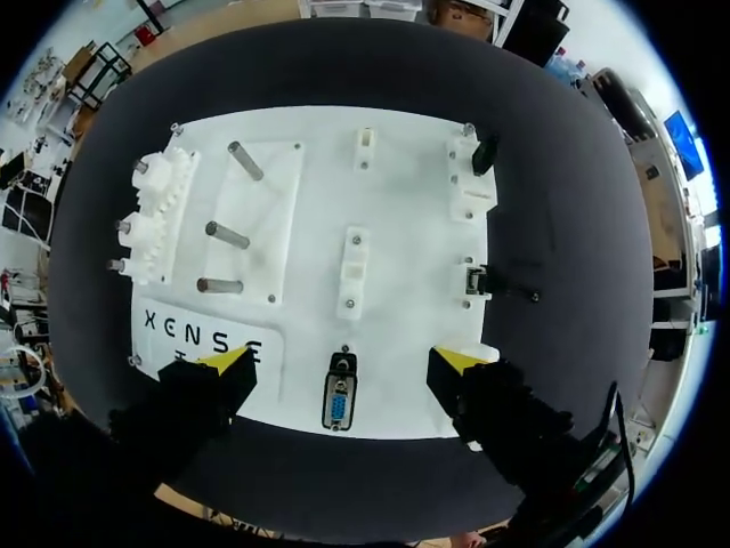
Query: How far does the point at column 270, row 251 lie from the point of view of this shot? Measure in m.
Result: about 0.151 m
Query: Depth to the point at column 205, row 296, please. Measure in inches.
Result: about 6.0 in
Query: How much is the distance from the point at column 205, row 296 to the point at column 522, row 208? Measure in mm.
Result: about 264 mm
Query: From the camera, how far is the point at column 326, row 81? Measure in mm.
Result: about 182 mm
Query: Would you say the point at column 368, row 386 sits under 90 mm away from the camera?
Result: nope
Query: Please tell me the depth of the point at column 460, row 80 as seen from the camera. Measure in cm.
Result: about 18.2 cm
